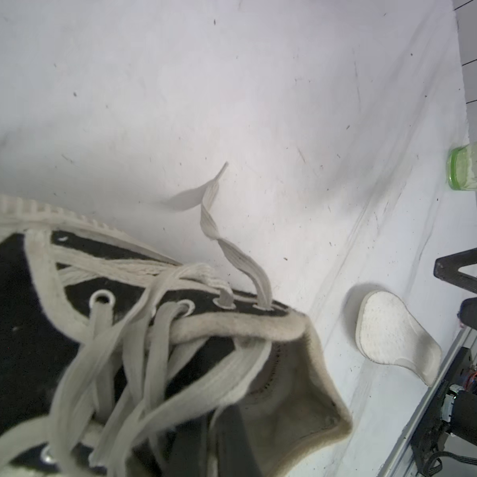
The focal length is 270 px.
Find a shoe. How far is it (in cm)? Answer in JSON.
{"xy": [12, 335], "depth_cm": 8.5}
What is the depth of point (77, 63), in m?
0.144
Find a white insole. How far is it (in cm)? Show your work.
Pixel: (391, 338)
Edges: (388, 364), (410, 313)
Size in the image = sqrt((410 - 388)**2 + (364 - 313)**2) = 56 px
Physical size ~ 7.0 cm
Depth = focal length * physical size / size in the image = 270 * 7.0 / 56 = 33.8 cm
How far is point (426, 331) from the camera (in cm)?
37.5
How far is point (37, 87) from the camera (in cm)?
13.5
